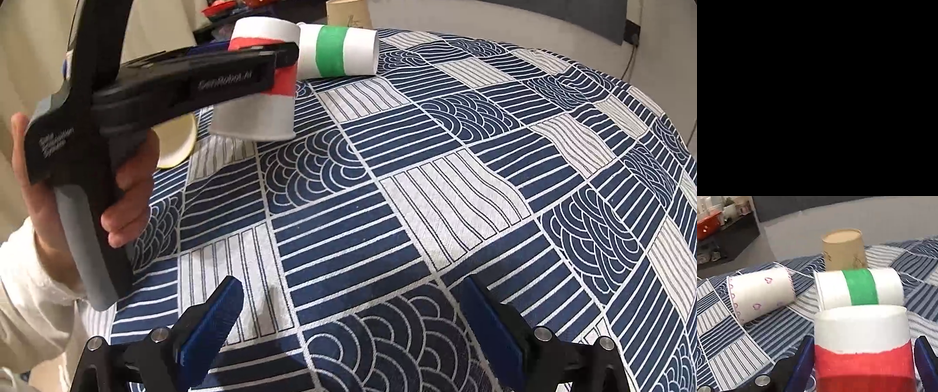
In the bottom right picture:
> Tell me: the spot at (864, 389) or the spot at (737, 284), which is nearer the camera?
the spot at (864, 389)
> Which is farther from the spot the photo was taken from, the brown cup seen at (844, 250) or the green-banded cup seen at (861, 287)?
the brown cup
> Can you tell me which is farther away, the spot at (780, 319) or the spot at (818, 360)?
the spot at (780, 319)
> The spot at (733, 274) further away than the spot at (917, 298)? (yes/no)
yes
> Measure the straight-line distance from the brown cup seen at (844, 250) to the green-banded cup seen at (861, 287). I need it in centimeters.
approx. 6.0 centimeters
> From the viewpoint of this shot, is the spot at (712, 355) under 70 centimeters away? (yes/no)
yes
